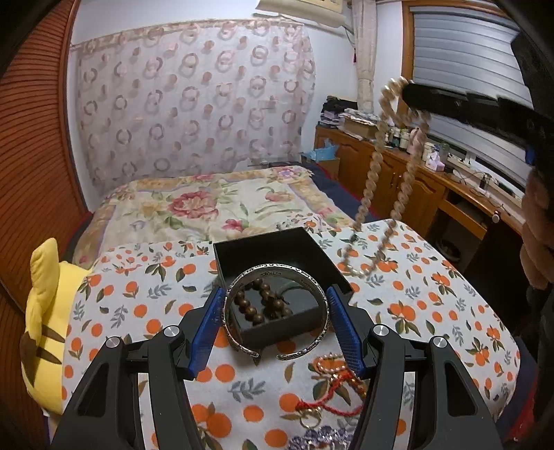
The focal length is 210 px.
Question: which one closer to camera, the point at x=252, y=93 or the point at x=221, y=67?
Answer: the point at x=221, y=67

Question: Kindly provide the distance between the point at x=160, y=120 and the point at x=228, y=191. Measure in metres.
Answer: 1.12m

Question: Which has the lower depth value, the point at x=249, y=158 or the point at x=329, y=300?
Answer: the point at x=329, y=300

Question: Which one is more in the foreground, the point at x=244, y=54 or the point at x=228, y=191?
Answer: the point at x=228, y=191

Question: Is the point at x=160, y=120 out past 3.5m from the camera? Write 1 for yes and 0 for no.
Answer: 0

